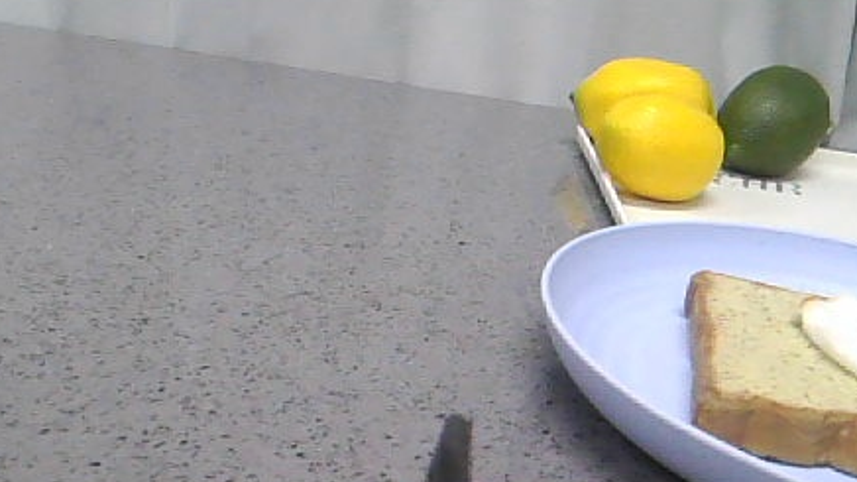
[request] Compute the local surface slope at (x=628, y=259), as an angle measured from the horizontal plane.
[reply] Approx. 54 degrees.
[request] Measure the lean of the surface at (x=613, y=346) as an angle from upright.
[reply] Approx. 72 degrees.
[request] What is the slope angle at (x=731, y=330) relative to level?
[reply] Approx. 3 degrees.
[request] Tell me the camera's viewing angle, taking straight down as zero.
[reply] Approx. 70 degrees.
